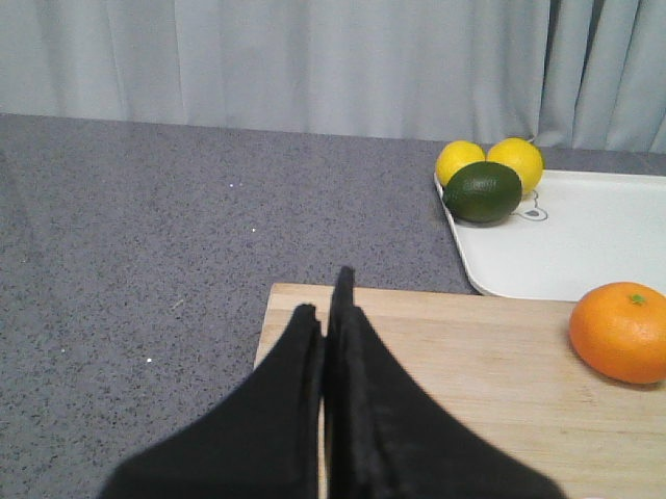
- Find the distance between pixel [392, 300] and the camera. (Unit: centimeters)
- 42.9 cm
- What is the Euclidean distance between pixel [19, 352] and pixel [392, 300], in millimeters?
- 289 mm
